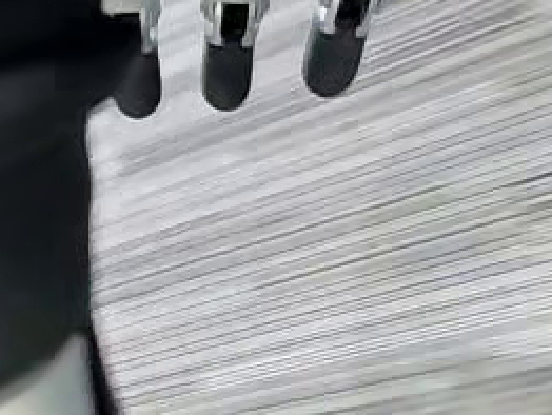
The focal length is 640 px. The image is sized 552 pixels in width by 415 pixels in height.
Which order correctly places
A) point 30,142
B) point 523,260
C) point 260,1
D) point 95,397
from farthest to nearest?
point 523,260 → point 260,1 → point 95,397 → point 30,142

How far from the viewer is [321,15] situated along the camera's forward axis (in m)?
0.156

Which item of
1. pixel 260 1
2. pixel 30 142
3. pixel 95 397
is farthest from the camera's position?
pixel 260 1

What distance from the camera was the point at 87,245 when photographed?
0.242 ft

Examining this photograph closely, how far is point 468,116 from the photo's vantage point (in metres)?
0.562

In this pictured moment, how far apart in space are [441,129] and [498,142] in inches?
1.74

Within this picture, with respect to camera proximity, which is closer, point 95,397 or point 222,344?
point 95,397

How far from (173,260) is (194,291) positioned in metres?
0.037

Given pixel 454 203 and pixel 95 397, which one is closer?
pixel 95 397

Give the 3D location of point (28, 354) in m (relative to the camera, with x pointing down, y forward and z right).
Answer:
(0.016, 0.065, -0.026)

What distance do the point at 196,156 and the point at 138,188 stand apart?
0.069 metres

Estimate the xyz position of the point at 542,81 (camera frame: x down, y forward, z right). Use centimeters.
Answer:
(-10.5, 55.3, 21.4)

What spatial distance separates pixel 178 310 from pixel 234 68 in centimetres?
43.7

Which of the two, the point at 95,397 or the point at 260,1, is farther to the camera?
the point at 260,1

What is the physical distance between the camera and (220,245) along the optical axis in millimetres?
592

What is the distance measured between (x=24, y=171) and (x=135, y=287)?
56.2 centimetres

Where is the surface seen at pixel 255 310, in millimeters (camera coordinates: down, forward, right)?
(90, 572, -19)

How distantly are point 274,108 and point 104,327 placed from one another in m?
0.266

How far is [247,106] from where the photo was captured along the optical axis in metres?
0.615

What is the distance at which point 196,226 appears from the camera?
60.2 cm

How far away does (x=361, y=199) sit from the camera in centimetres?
57.0

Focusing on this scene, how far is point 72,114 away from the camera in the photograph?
61 mm

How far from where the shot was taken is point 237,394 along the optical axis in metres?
0.560
